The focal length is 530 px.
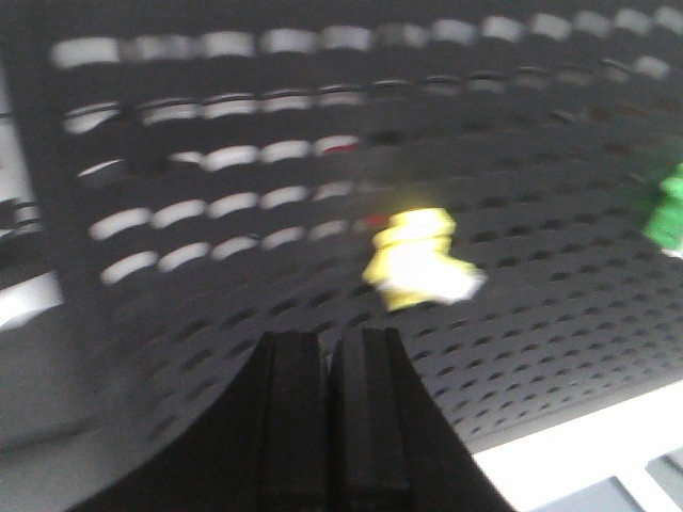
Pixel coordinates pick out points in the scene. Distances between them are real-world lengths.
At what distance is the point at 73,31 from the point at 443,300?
6.46 inches

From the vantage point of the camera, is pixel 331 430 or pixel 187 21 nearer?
pixel 331 430

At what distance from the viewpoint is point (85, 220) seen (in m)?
0.15

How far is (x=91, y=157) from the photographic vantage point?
5.47 inches

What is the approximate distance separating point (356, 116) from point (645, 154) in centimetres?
13.4

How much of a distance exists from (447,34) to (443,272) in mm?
85

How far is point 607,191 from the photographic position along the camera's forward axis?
8.76 inches

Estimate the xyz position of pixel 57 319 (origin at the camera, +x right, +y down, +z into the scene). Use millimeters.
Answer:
(-83, 26, 160)

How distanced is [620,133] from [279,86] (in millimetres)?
140

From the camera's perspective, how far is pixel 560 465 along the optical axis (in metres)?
0.32

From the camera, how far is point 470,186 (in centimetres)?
19.1

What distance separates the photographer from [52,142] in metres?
0.13

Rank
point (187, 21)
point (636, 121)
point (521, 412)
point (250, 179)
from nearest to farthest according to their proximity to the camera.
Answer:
point (187, 21) < point (250, 179) < point (636, 121) < point (521, 412)

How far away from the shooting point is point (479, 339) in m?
0.25

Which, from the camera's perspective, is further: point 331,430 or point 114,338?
point 114,338

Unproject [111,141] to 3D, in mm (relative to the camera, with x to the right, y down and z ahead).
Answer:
(-57, -24, 139)

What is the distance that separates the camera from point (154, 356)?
18.0 centimetres

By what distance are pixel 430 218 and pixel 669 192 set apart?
0.351 ft

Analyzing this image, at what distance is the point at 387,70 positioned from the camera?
15.6cm

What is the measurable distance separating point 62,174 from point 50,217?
0.01 metres

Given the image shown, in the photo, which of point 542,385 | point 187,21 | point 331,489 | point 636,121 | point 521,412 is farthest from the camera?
point 521,412

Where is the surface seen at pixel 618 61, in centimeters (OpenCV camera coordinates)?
(10.1, -6.0, 18.5)

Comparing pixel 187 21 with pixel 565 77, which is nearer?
pixel 187 21
